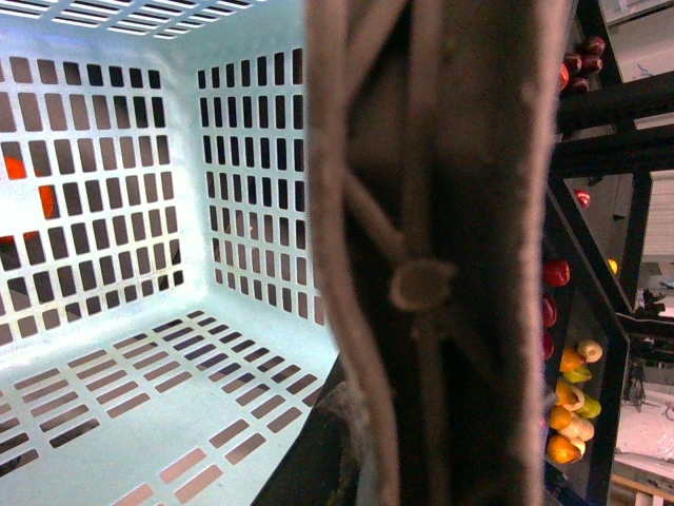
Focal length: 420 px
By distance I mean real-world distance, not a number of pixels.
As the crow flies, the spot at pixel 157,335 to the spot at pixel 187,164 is 13 centimetres.
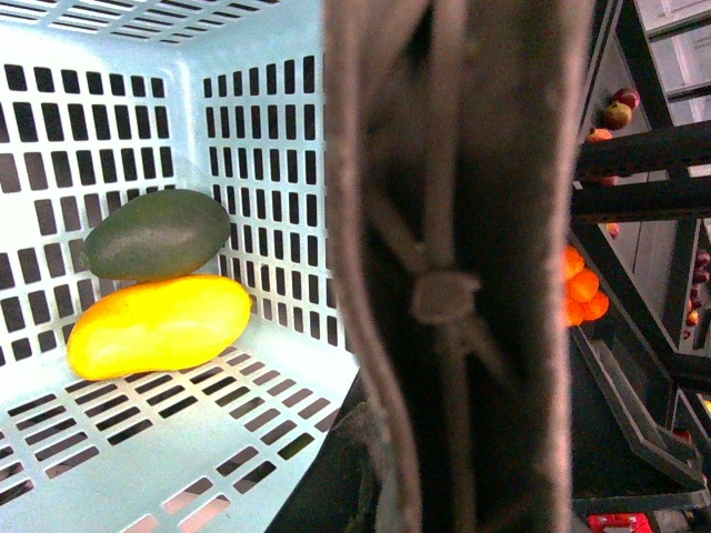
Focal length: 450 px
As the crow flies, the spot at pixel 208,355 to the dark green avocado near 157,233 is 9 centimetres.
